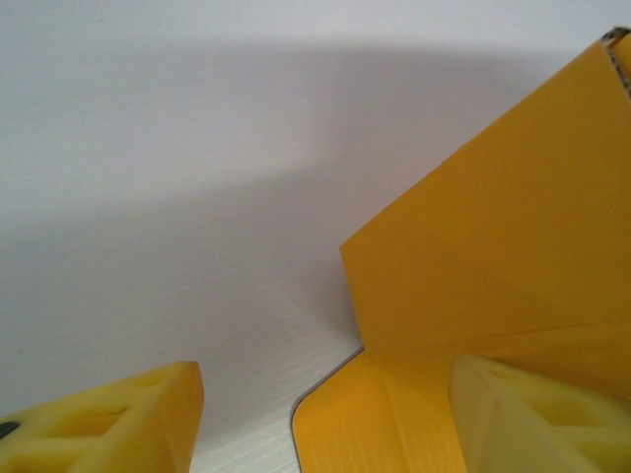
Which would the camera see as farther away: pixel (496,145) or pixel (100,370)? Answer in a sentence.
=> Between pixel (100,370) and pixel (496,145), the one that lies farther from the camera is pixel (100,370).
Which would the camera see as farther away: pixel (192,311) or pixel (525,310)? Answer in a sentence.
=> Between pixel (525,310) and pixel (192,311), the one that lies farther from the camera is pixel (192,311).
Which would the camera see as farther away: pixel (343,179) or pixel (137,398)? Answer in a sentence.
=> Between pixel (137,398) and pixel (343,179), the one that lies farther from the camera is pixel (343,179).
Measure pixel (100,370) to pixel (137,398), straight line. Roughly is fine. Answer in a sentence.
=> The estimated distance from pixel (137,398) to pixel (100,370) is 6 centimetres.
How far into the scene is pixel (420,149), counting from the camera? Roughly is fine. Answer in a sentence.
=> The depth of pixel (420,149) is 19 centimetres.
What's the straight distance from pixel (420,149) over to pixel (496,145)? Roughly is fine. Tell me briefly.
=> Straight-line distance, pixel (420,149) to pixel (496,145): 11 centimetres.
